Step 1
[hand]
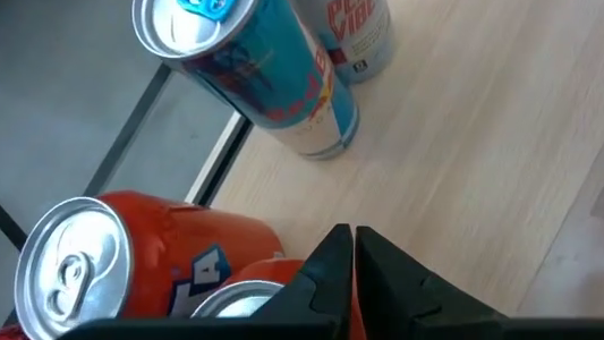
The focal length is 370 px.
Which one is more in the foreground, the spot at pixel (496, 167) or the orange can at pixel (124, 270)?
The orange can at pixel (124, 270).
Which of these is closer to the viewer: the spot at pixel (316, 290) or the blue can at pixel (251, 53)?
The spot at pixel (316, 290).
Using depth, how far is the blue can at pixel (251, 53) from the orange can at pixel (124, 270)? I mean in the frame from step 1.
About 8.4 centimetres.
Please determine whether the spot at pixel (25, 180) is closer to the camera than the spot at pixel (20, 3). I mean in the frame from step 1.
Yes.
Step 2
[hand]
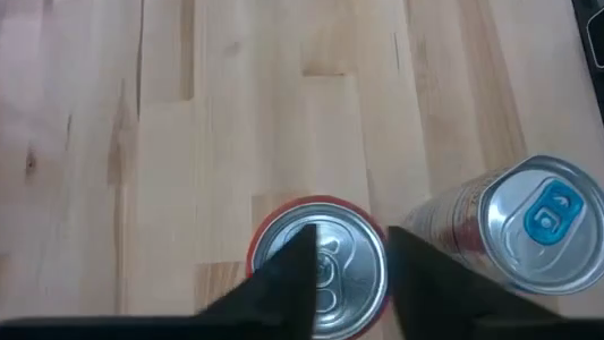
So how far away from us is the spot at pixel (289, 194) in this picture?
About 27.5 centimetres.
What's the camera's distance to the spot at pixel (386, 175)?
About 27.4 centimetres.
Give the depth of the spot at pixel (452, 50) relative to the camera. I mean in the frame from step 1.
About 22.4 centimetres.
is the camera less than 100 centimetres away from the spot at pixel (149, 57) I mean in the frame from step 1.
No.
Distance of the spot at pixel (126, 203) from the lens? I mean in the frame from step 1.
About 13.8 centimetres.
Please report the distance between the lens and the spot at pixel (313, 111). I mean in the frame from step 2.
About 29.0 centimetres.
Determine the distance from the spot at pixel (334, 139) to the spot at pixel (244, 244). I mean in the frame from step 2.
About 10.3 centimetres.
